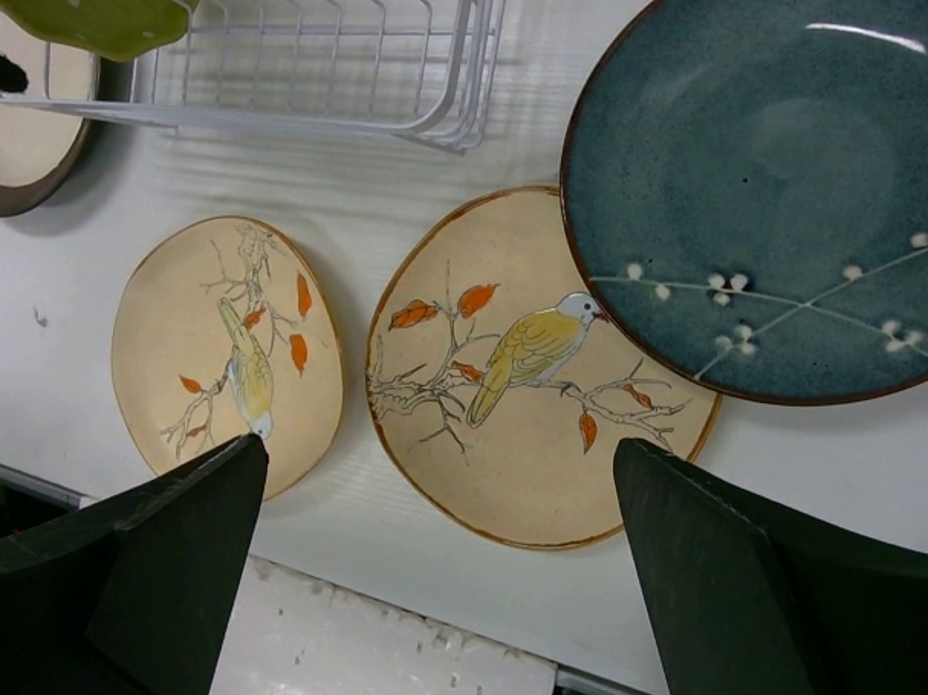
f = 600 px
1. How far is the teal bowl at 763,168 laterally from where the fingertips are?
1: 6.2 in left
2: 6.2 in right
2
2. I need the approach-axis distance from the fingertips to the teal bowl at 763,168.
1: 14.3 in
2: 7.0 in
2
